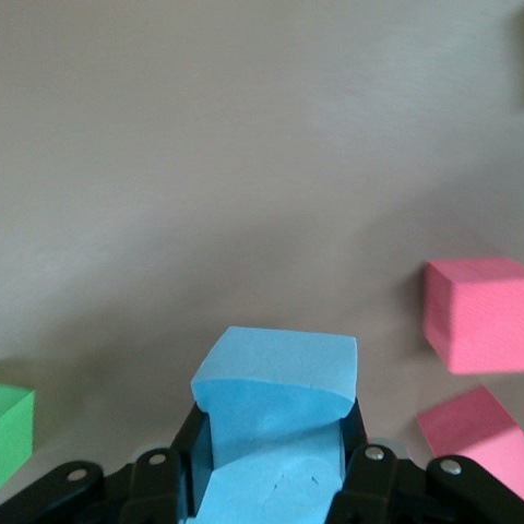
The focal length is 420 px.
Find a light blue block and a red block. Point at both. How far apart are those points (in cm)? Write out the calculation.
Light blue block: at (274, 421), depth ≈ 13.6 cm
Red block: at (488, 316), depth ≈ 26.1 cm
Offset across the image ≈ 12.5 cm
Depth offset = 26.1 − 13.6 = 12.5 cm
Total distance = √(offset across the image² + depth offset²) = √(12.5² + 12.5²) = 17.7 cm
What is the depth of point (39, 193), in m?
0.301
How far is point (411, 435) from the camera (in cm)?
34.6
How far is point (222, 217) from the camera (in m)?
0.305
